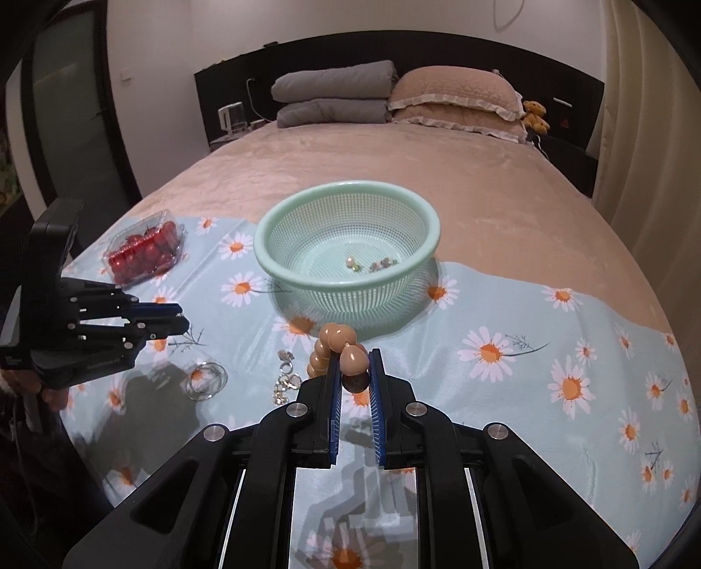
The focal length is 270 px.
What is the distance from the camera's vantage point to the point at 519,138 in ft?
3.013

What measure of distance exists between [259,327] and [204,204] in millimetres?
431

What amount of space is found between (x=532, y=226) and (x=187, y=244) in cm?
63.4

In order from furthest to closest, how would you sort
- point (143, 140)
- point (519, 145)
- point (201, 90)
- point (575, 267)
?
point (201, 90)
point (143, 140)
point (519, 145)
point (575, 267)

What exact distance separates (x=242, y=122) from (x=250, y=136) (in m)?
0.594

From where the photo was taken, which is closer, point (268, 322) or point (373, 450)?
point (373, 450)

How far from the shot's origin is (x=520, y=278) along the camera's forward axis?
0.310m

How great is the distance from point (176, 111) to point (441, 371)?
2.430 meters

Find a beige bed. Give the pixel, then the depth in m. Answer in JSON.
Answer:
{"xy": [394, 162], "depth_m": 0.638}

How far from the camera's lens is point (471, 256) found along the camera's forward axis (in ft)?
1.149

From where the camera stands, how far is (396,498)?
0.525 ft

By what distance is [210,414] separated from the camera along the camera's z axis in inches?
8.53

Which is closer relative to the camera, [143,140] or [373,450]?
[373,450]

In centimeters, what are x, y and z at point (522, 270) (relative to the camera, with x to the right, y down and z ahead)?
(24.2, -2.9, 32.2)

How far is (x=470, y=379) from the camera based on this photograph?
0.226m

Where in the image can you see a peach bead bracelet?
[327,346]

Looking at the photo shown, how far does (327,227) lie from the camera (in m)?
0.391

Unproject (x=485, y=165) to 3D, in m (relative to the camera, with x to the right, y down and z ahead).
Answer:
(0.387, -0.356, 0.637)

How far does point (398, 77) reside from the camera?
3.759ft
